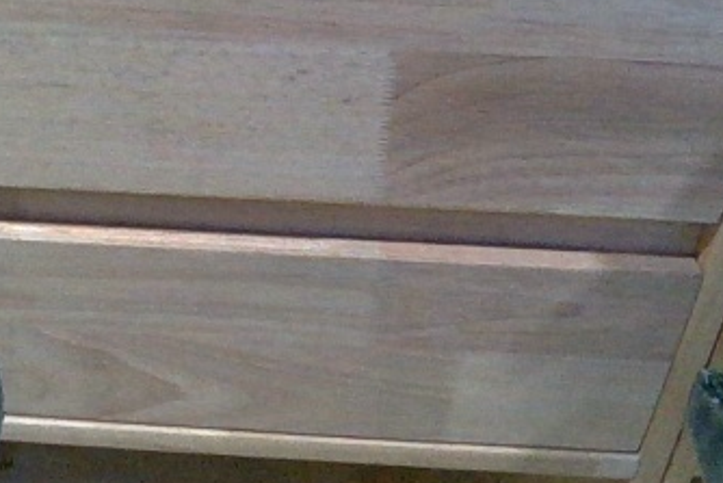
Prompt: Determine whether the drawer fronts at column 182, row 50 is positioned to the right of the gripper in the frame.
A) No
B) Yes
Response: A

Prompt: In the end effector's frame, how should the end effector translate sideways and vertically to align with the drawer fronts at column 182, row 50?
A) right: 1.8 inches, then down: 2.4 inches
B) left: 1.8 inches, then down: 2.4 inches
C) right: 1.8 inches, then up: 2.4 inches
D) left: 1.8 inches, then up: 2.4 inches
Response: B

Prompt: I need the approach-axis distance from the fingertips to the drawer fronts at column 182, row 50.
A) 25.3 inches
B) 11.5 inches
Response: B

